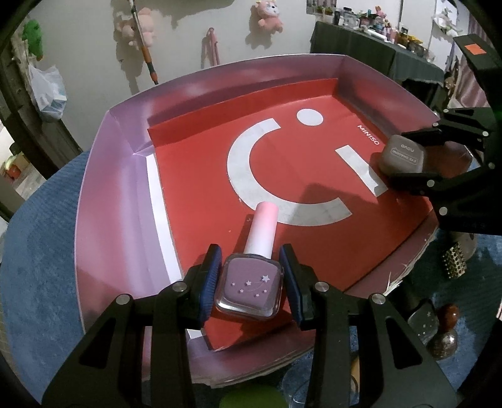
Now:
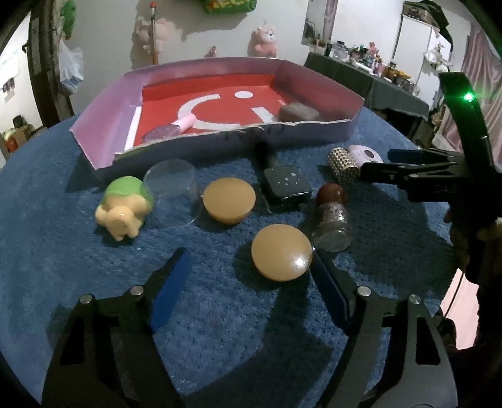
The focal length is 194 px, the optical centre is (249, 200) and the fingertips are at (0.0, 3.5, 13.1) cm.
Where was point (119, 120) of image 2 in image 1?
[127, 195]
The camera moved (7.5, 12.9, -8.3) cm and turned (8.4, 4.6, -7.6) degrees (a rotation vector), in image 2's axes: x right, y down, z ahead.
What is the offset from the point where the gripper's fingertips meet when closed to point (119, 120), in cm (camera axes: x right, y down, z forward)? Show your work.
Same point in image 1: (127, 195)
Lens distortion: too large to triangulate
Depth ≈ 22.6 cm
Right of the camera ≈ -19.7 cm
Down from the camera ≈ -12.1 cm
Offset = (right, down, depth) - fingertips = (-19.7, -12.1, 22.6) - (0.0, 3.5, 13.1) = (-19.7, -15.6, 9.5) cm
Between the fingers? no
